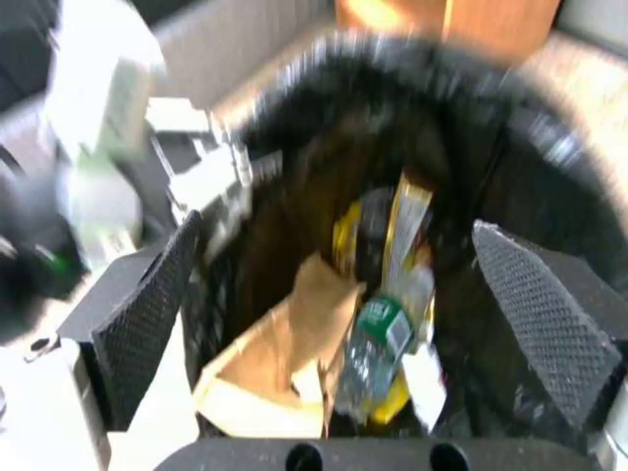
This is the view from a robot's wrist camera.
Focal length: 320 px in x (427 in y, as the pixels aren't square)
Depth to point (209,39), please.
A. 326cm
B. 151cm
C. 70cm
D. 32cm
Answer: C
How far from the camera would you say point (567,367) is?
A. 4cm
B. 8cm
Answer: B
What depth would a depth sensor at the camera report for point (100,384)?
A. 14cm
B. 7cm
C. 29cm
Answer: B
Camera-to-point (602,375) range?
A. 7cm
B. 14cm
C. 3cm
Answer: A
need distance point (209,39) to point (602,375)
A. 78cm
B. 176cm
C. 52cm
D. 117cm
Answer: A
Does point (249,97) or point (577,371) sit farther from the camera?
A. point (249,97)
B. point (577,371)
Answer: A
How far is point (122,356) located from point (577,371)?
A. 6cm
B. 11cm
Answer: B
